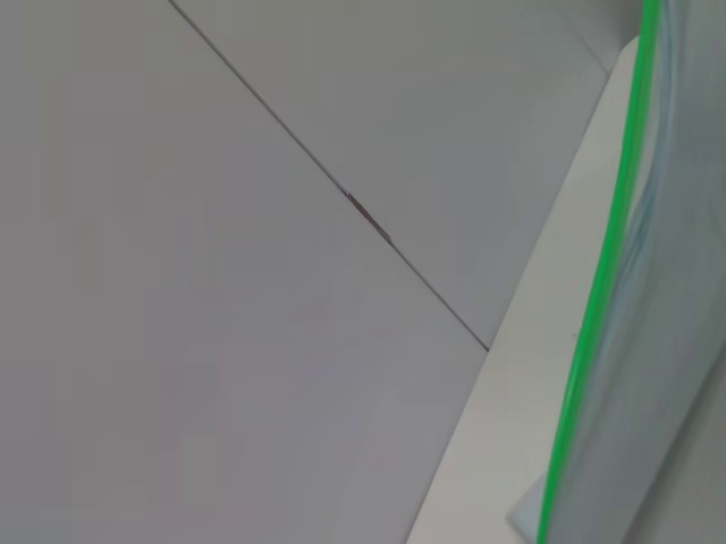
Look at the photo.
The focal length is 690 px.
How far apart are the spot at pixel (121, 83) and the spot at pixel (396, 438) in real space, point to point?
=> Around 28.0 cm.
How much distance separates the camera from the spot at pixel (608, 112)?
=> Around 69.0 cm.
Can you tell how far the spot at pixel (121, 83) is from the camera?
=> Around 37.7 cm.
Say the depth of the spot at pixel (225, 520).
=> Around 37.5 cm.
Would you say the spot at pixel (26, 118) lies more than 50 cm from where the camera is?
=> No.
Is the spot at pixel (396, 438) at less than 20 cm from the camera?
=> No.
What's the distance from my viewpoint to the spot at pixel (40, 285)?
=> Around 33.3 cm.
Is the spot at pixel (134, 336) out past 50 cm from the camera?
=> No.
